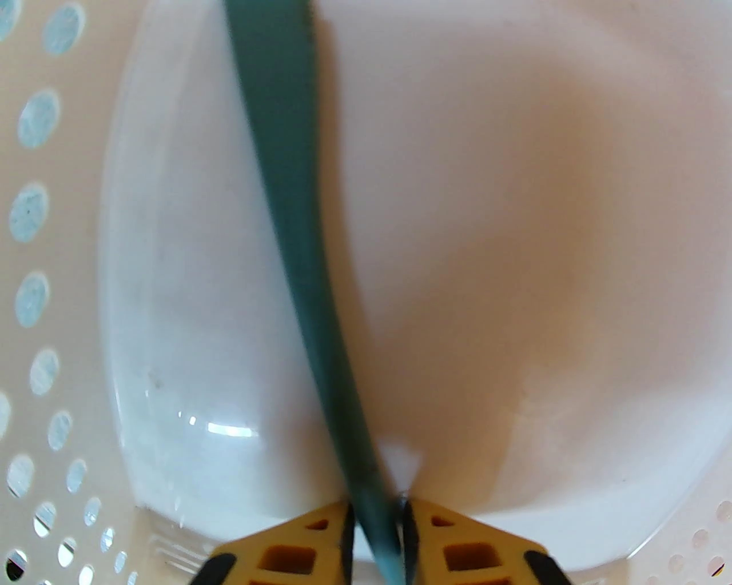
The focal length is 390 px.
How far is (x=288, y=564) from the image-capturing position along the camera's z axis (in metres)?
0.07

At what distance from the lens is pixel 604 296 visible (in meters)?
0.06

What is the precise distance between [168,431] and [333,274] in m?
0.06

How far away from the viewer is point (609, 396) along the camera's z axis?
2.88 inches

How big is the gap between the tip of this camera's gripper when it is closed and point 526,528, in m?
0.04

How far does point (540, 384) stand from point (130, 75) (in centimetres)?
9.8

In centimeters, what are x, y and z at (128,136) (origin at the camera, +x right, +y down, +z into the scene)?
(-4.3, -3.2, 5.1)

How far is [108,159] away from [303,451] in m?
0.07

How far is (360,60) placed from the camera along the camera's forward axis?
0.162 ft

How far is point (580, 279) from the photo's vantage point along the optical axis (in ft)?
0.21

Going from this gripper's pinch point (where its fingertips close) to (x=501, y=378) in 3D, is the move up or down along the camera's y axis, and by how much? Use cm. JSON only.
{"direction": "up", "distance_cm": 3.6}

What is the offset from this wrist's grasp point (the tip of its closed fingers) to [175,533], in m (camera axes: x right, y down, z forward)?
(-0.066, 0.022, 0.006)

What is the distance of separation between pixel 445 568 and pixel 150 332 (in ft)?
0.24

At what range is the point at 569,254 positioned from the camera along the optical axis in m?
0.06

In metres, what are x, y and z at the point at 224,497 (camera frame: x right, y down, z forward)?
(-0.038, 0.048, 0.086)

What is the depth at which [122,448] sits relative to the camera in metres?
0.08

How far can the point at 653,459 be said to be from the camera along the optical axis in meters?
0.08

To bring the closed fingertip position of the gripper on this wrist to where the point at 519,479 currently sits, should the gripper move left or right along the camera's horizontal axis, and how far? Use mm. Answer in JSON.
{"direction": "right", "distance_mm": 34}

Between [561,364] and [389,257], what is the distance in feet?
0.13

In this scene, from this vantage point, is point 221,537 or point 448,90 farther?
point 221,537

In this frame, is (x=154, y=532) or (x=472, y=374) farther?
(x=154, y=532)

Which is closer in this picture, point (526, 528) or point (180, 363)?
point (180, 363)

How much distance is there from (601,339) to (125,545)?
13.8cm

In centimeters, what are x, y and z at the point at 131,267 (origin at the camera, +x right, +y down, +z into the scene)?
(-4.6, -0.9, 6.2)

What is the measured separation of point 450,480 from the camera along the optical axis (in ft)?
0.27
